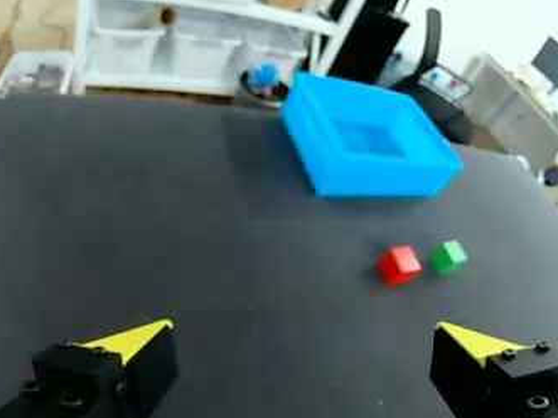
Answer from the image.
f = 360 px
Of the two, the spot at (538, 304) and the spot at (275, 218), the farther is the spot at (538, 304).
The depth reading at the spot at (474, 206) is 55 cm.
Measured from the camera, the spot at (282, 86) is 155 cm away.
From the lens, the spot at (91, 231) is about 29 cm away.
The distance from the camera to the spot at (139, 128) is 38 cm.
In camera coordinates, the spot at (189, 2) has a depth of 116 cm.
